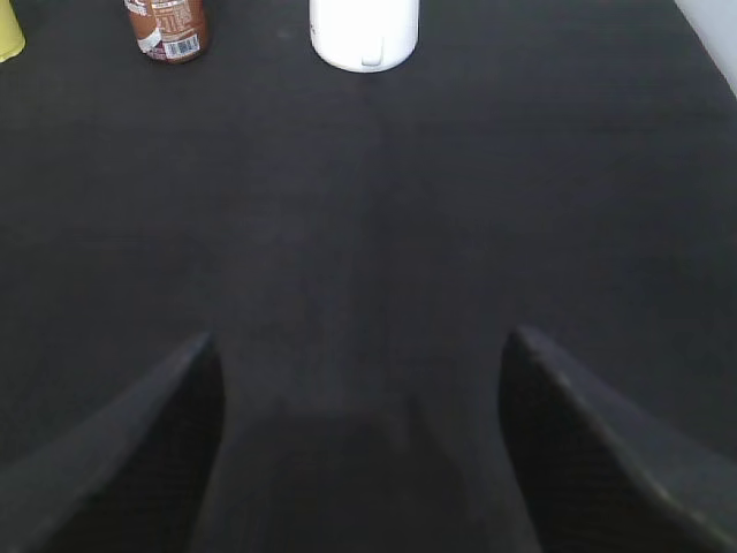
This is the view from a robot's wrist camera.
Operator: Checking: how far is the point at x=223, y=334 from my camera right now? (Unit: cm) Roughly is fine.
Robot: Somewhere near 27 cm.
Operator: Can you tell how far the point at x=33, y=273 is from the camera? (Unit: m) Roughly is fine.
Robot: Estimated at 0.29 m.
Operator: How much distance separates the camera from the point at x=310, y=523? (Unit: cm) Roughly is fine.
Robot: About 22 cm.
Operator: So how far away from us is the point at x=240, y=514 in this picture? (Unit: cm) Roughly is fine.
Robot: It's about 22 cm away.
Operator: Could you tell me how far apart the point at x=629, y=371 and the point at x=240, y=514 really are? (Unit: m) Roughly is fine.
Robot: Around 0.18 m, point to point.
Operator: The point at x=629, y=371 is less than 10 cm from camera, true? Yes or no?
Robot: No
